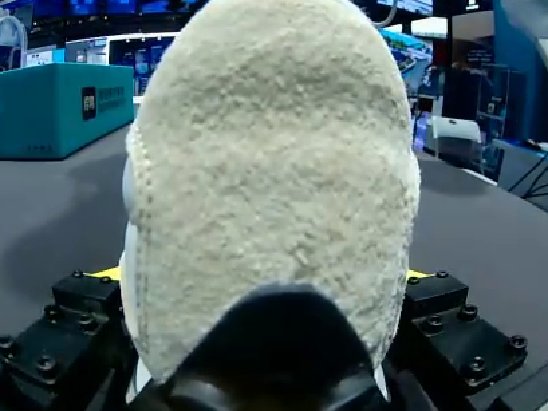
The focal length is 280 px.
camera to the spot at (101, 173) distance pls About 291 millimeters.
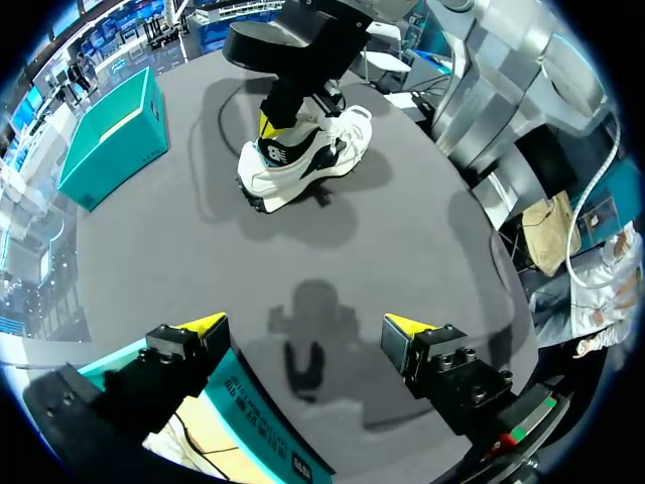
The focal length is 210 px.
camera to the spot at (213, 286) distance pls About 309 millimeters.
